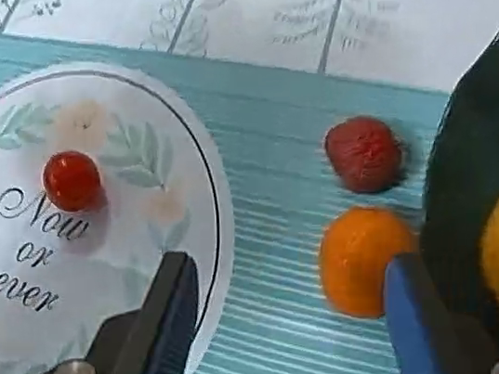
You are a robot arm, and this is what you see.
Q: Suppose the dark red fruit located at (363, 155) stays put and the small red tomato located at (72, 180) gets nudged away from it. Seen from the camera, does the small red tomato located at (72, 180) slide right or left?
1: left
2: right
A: 1
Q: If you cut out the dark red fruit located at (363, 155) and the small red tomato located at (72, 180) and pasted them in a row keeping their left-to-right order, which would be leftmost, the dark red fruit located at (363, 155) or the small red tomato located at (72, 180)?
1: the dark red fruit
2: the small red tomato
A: 2
